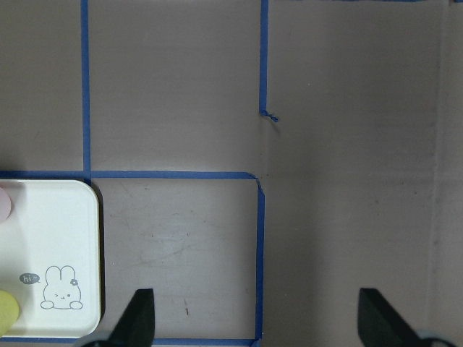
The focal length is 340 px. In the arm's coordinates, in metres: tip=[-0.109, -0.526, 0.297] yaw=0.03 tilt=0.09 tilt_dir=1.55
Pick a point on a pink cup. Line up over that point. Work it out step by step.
Pink cup: pixel (5, 202)
Spot straight below the gripper: (243, 211)
Offset right in the image ≈ -0.320 m
Offset up in the image ≈ 0.020 m
Image right, in the arm's axes = (cos(yaw), sin(yaw)) = (cos(0.03), sin(0.03)) = (1.000, 0.030)
Image up, in the arm's axes = (-sin(yaw), cos(yaw)) = (-0.030, 1.000)
Move = offset right × image right + offset up × image up = -0.320 × (1.000, 0.030) + 0.020 × (-0.030, 1.000) = (-0.321, 0.010) m
Target = tip + move = (-0.109, -0.526) + (-0.321, 0.010) = (-0.430, -0.516) m
Distance to move = √((-0.321)² + 0.010²) = 0.321 m
Lined up before the move (within 0.02 m)? 0.321 ≥ 0.02, so no
